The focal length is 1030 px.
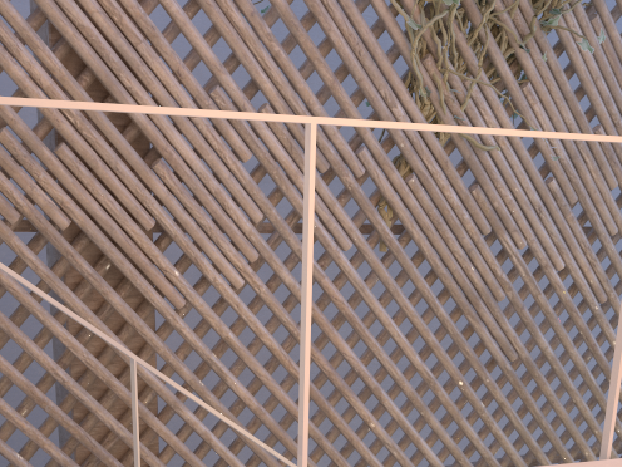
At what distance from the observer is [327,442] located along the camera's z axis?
10.2 feet

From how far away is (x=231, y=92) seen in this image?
9.55 feet

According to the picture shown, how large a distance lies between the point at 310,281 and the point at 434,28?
1.91 meters

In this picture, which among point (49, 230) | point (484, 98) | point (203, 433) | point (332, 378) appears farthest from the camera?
point (484, 98)

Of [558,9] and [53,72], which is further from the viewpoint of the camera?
[558,9]

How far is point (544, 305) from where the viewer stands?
3.54 meters

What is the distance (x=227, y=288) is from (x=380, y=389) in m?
0.61

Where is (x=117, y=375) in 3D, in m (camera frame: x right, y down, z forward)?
(-0.52, 0.37, 2.85)

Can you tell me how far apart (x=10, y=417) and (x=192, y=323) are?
73.9 inches

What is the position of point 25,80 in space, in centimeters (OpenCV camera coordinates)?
(-65, -32, 263)

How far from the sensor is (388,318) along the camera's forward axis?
10.5 ft

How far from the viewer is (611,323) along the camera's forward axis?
3.80m

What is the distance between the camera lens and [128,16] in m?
2.84

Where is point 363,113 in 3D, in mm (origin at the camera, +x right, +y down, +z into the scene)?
(217, -453, 4759)

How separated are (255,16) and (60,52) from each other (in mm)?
501

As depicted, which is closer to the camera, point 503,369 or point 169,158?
point 169,158

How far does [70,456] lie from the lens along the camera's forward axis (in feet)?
9.24

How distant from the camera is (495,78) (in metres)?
3.40

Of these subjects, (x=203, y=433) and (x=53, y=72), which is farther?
(x=203, y=433)

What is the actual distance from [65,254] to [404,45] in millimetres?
1118

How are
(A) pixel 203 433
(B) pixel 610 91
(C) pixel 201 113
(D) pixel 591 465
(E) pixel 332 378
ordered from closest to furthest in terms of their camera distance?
(C) pixel 201 113, (D) pixel 591 465, (A) pixel 203 433, (E) pixel 332 378, (B) pixel 610 91

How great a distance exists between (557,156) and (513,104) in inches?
8.4

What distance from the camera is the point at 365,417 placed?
3183 mm
